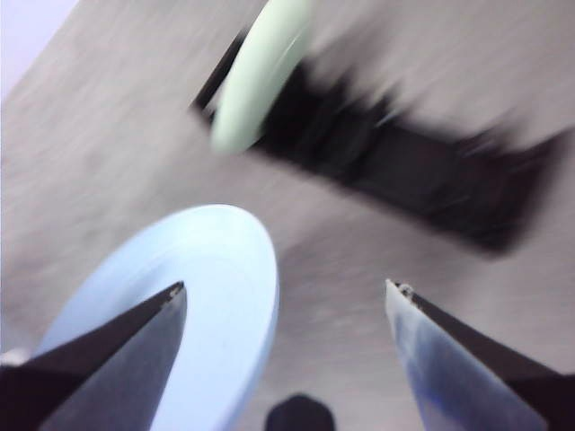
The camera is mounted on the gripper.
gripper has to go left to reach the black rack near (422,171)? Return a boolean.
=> false
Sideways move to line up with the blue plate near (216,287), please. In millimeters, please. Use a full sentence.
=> The lateral move that lines the hand up with the blue plate near (216,287) is 57 millimeters left.
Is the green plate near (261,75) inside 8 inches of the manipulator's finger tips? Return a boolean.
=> false
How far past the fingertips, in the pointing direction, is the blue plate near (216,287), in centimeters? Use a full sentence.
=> Along the gripper's pointing direction, the blue plate near (216,287) lies ahead of the fingertips by 14.4 centimeters.
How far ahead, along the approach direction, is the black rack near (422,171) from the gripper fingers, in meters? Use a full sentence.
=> The along-axis distance from the fingertips to the black rack near (422,171) works out to 0.347 meters.
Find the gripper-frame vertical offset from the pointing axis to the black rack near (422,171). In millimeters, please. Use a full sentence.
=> The up/down offset of the black rack near (422,171) from the tool axis, in the tool frame, is 54 millimeters down.
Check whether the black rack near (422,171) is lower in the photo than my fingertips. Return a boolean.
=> False.
